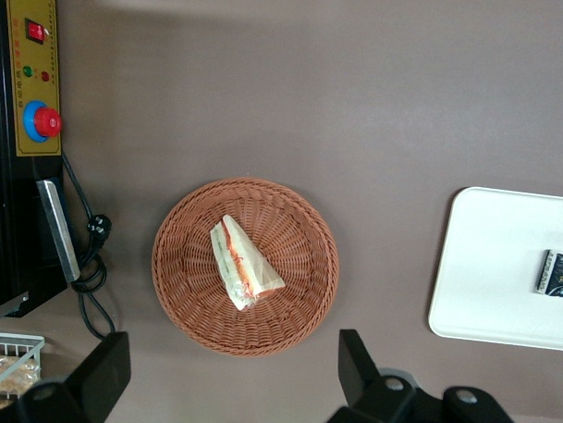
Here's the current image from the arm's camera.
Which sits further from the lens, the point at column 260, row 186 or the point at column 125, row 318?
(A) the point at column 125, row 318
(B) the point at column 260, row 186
(A) the point at column 125, row 318
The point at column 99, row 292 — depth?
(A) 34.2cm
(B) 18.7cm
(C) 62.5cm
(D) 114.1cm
(C) 62.5cm
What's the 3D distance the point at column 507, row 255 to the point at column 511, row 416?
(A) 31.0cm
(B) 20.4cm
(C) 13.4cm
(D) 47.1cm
(A) 31.0cm
